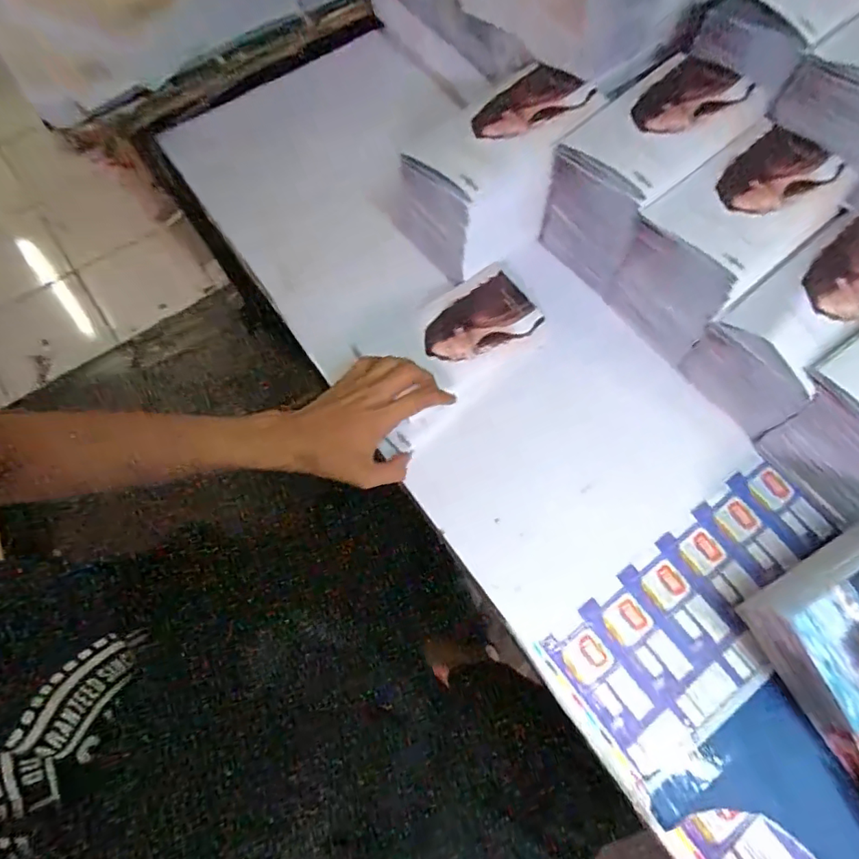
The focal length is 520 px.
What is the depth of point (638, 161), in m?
0.482
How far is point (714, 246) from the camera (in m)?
0.460
